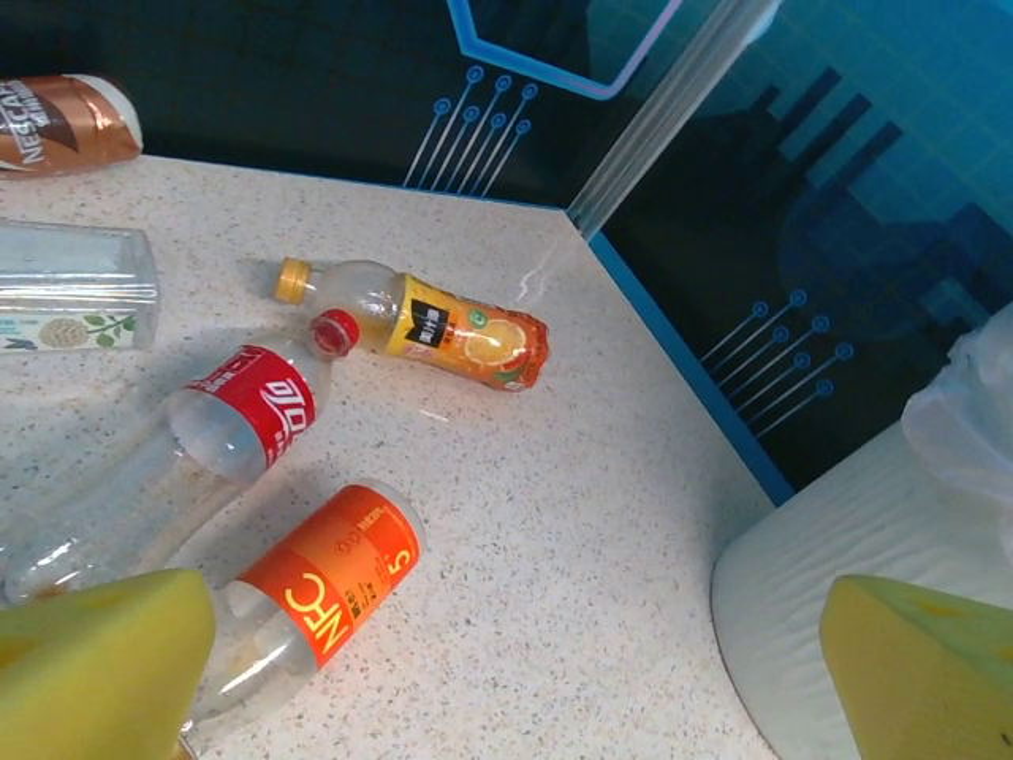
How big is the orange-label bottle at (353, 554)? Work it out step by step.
Physical size ≈ 7.3 cm
Edge pixels: (289, 614), (401, 511)
Apparent size = sqrt((401 - 289)^2 + (614 - 511)^2) = 152 px
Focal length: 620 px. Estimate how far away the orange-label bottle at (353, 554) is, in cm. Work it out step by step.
Depth = focal length * physical size / apparent size = 620 * 7.3 / 152 = 29.8 cm
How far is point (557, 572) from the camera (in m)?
0.428
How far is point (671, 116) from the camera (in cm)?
72.7
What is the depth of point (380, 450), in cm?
41.5
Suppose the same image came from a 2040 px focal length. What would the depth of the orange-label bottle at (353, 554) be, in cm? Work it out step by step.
Depth = focal length * physical size / apparent size = 2040 * 7.3 / 152 = 98.0 cm
